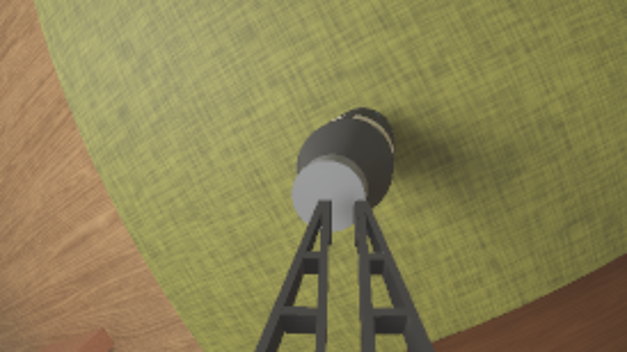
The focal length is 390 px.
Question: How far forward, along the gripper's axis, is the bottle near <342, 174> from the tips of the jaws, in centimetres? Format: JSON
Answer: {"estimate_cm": 1.2}

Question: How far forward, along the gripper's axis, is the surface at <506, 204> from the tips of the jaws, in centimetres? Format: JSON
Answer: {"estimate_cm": 11.6}

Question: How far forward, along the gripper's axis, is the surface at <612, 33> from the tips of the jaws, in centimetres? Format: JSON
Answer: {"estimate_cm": 16.6}

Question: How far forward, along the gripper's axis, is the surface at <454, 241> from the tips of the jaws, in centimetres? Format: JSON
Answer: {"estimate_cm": 10.7}

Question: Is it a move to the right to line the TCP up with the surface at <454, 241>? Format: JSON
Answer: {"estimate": true}

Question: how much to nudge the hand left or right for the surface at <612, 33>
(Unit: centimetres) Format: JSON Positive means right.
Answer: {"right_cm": 22.7}

